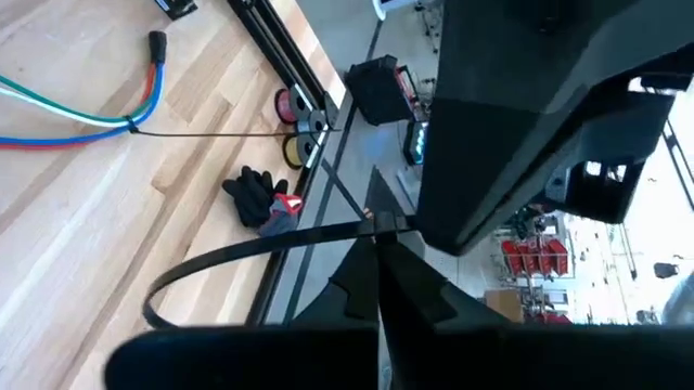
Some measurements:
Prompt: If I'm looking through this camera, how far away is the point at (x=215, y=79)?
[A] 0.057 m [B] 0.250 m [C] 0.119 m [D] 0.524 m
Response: D

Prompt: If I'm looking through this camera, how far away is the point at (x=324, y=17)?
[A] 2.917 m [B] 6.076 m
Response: A

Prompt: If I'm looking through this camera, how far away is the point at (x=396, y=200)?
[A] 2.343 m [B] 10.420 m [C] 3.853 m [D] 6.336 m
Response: C

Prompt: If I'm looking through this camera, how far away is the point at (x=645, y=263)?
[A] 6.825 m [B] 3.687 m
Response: B

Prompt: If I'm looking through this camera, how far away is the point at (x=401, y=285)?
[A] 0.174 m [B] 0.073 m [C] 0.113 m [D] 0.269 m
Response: B

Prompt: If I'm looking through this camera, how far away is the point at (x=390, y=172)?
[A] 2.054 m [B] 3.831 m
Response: B

